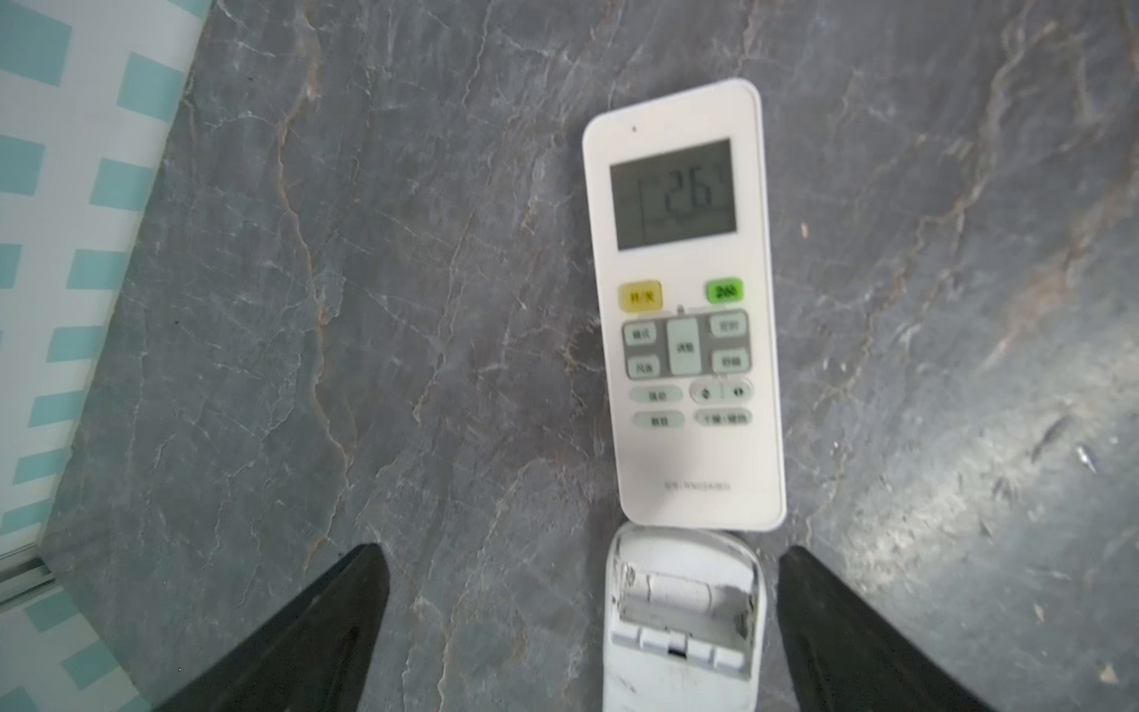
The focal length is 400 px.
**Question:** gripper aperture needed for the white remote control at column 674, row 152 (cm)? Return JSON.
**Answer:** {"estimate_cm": 5.3}

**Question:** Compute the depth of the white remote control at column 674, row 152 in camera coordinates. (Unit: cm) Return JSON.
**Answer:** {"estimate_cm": 12.4}

